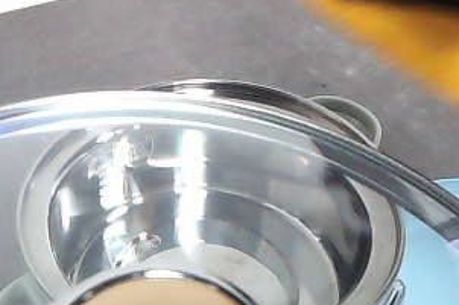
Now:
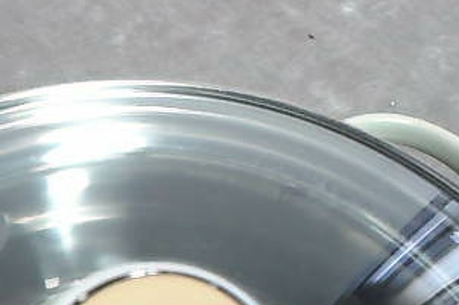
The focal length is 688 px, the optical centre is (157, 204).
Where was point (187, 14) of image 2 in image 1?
[249, 72]
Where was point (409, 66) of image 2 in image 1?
[384, 103]
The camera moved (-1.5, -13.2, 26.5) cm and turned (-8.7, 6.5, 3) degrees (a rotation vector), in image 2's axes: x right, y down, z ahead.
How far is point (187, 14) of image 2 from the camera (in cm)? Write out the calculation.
Match in image 1: (249, 72)
Lens distortion: small
Corrected for the turn = (249, 72) rotated by (8.7, -6.5, -3) degrees = (162, -42)
Parallax in y = -42 - 14 = -56 px
Pixels from centre = -42 - 204 = -246 px
Depth = (focal length * move down - pixels from centre * move ahead) / parallax = (688 * (-13.2) - (-246) * 26.5) / (-56) = (-9081.6 - (-6519)) / (-56) = -2562.6 / (-56) = 45.8 cm
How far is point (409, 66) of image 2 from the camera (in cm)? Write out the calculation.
Match in image 1: (384, 103)
Lens distortion: small
Corrected for the turn = (384, 103) rotated by (8.7, -6.5, -3) degrees = (298, -12)
Parallax in x = 298 - 409 = -111 px
Pixels from centre = 298 - 157 = 141 px
Depth = (focal length * move right - pixels from centre * move ahead) / parallax = (688 * (-1.5) - 141 * 26.5) / (-111) = (-1032 - 3736.5) / (-111) = -4768.5 / (-111) = 43.0 cm
